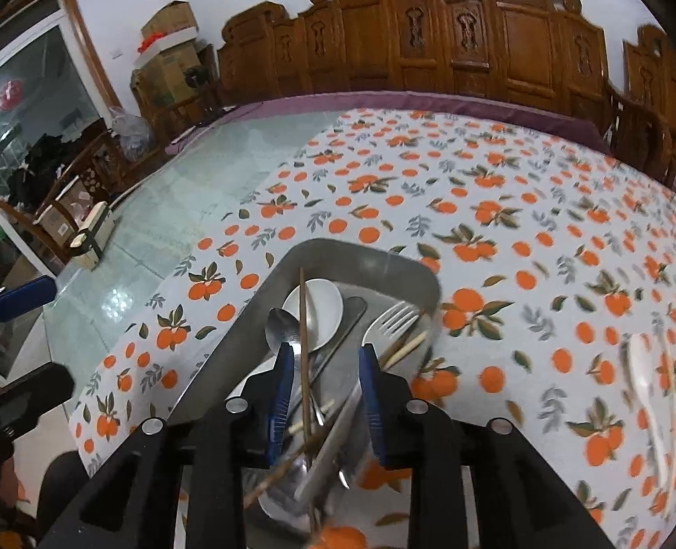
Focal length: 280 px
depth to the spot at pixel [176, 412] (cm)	14.8
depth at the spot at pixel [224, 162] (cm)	55.0
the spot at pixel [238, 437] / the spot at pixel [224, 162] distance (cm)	60.7
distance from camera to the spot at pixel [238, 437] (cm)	6.7
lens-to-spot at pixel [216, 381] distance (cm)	17.8
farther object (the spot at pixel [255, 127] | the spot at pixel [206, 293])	spot at pixel [255, 127]
